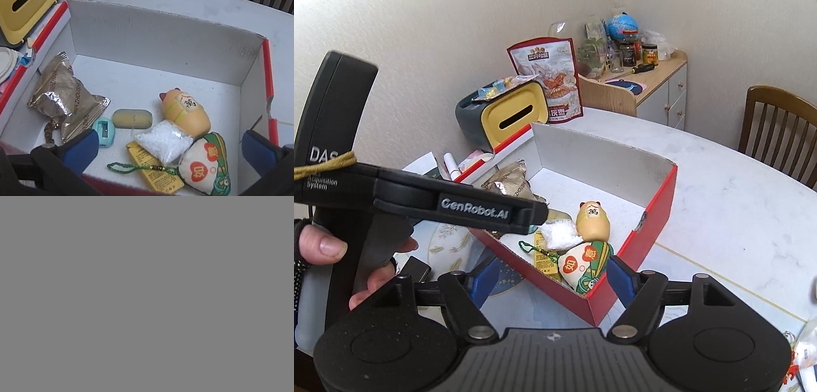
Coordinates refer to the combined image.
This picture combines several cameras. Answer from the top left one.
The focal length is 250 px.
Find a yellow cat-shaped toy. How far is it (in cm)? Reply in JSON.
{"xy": [185, 111], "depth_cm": 30.0}
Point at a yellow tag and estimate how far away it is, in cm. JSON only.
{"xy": [157, 173], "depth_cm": 26.4}
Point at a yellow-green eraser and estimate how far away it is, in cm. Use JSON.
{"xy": [132, 118], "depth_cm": 31.9}
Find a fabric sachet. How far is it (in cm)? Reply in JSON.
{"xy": [207, 167], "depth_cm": 26.1}
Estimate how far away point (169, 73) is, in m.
0.394
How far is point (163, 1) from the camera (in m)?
0.513
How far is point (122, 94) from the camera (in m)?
0.361
